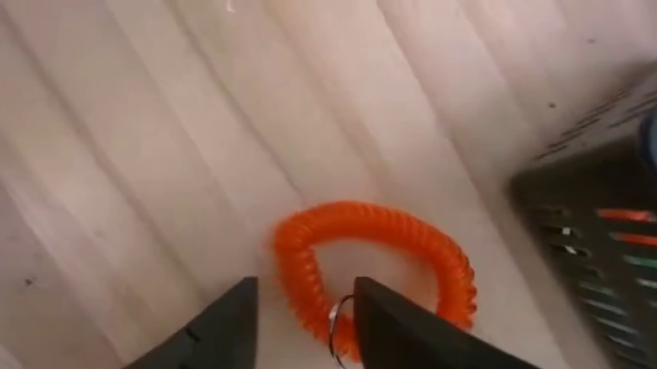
[request] Give the up/down error between the gripper's forward axis and the dark tray at [603, 215], measured in the wrist camera view.
A: down by 2.4 centimeters
B: up by 2.4 centimeters
[reply] B
[request] Estimate how far the dark tray at [603, 215] sits to the left or right of the gripper tips.
A: right by 6.8 centimeters
B: left by 6.8 centimeters
[reply] A
